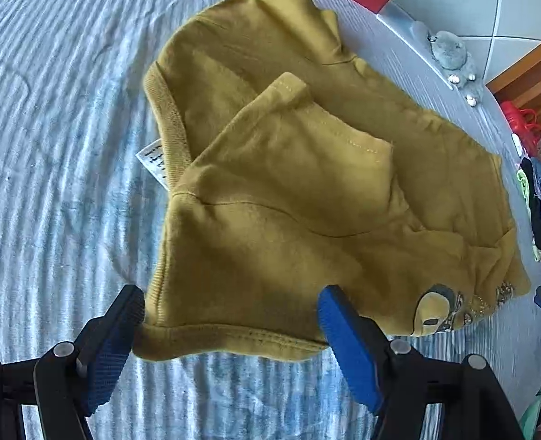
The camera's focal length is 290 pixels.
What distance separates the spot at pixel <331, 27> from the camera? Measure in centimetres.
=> Roughly 24.1 cm from the viewpoint.
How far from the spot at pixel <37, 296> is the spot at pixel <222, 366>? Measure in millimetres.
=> The distance is about 96 mm.
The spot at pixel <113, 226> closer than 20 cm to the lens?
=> Yes
